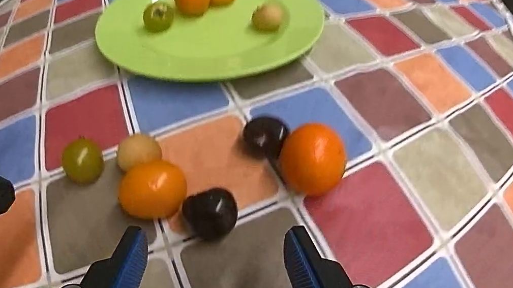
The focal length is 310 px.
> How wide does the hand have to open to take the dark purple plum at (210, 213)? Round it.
I'd put it at 3cm.
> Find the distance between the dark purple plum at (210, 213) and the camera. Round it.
About 15cm from the camera.
